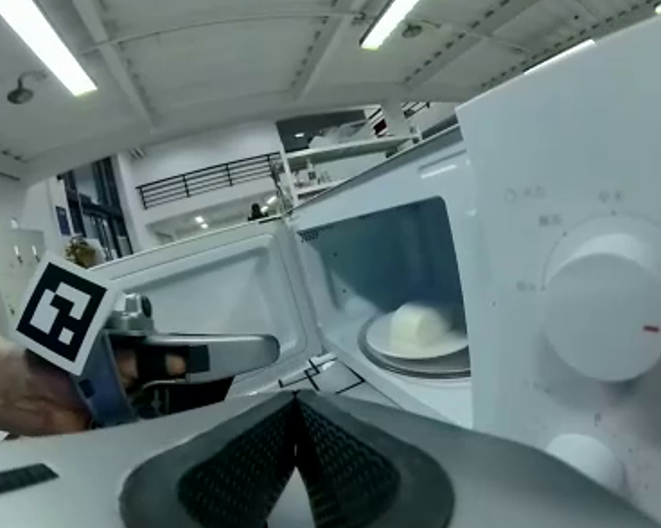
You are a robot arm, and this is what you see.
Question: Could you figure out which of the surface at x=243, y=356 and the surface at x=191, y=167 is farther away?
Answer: The surface at x=191, y=167 lies farther out.

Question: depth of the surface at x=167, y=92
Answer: Estimated at 230 centimeters.

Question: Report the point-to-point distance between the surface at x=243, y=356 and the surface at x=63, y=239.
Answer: They're about 457 centimeters apart.

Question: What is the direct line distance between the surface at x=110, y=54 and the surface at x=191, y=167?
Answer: About 321 centimeters.

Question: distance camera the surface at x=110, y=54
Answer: It's 127 centimeters away.

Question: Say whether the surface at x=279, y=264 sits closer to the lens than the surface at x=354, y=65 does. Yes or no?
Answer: Yes.

